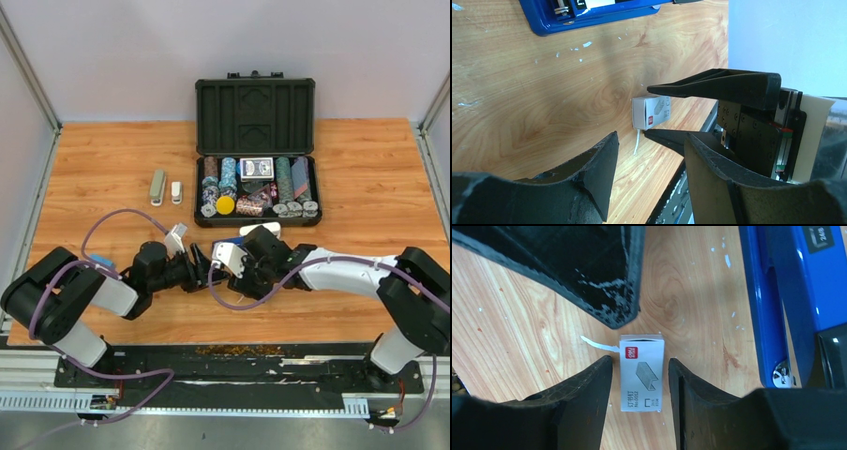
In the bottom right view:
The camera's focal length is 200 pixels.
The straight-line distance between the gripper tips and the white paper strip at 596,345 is 34 mm.
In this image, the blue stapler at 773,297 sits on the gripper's right.
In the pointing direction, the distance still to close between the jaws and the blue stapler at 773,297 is 27 mm.
